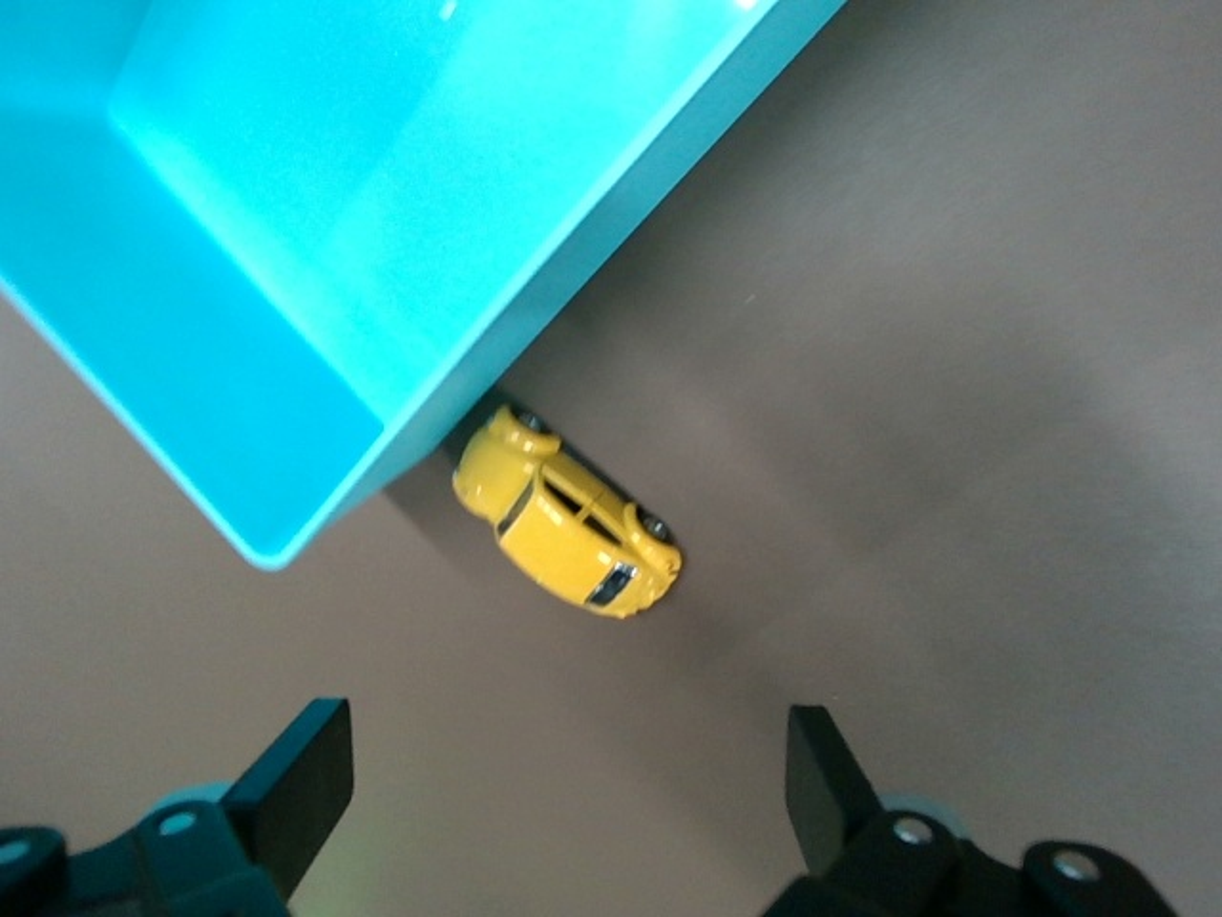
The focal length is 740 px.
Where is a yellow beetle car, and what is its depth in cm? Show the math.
Pixel: (568, 533)
Opposite edges: (468, 443), (657, 601)
Size in the image = √((657 - 468)² + (601 - 443)²) = 246 px
Actual size ≈ 10.5 cm
Depth = focal length × actual size / size in the image = 740 × 10.5 / 246 = 31.6 cm
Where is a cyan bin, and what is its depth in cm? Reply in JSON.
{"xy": [346, 251], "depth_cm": 32.5}
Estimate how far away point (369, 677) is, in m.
0.397
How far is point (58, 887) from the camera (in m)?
0.099
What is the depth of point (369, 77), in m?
0.299
